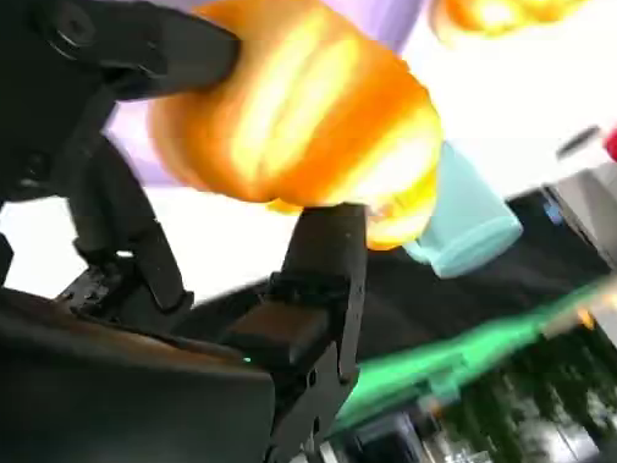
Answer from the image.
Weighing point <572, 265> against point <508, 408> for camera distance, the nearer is point <572, 265>.
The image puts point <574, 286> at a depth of 37.7 inches.
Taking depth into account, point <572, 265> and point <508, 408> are 132.6 inches apart.
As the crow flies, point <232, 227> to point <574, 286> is 32.5 inches.
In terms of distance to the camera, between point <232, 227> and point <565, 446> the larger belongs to point <565, 446>.
